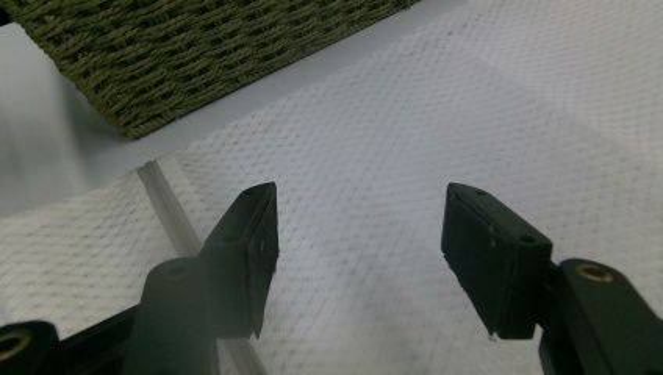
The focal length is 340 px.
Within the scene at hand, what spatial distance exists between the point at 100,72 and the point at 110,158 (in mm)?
56

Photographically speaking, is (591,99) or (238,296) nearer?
(238,296)

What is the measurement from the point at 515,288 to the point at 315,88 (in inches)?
7.37

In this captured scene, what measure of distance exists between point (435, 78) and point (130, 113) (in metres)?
0.20

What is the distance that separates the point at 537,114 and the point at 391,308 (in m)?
0.14

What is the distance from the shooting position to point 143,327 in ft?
0.17

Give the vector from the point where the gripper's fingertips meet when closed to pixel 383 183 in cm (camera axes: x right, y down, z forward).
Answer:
(2.0, -0.8, 7.1)

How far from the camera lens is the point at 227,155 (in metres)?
0.21

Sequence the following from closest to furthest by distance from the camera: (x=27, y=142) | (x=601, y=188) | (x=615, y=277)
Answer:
(x=615, y=277) < (x=601, y=188) < (x=27, y=142)

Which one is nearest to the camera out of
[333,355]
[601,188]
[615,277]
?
[615,277]

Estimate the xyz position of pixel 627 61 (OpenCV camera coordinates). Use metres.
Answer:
(0.184, -0.078, 0.210)

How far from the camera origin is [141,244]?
178 millimetres

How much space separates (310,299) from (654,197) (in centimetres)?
16.9

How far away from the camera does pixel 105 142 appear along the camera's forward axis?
0.23m

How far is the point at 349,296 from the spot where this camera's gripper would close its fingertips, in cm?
5.8

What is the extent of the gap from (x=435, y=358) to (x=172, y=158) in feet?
0.58

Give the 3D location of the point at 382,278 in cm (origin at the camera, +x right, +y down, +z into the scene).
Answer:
(2.4, 4.2, 15.5)

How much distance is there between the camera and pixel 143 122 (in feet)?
0.74

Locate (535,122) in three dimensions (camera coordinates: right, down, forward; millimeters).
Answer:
(117, -37, 193)

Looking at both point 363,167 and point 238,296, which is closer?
point 238,296

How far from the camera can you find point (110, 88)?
0.662 feet

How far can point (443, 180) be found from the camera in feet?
0.59

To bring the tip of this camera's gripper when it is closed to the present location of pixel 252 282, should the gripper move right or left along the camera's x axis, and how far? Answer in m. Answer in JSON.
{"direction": "left", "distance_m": 0.026}

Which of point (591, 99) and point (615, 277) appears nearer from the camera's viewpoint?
point (615, 277)

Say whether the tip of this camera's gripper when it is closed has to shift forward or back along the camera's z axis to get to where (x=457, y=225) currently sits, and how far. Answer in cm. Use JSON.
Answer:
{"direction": "back", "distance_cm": 2.2}

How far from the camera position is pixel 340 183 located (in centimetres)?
18.7

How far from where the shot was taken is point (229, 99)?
243mm
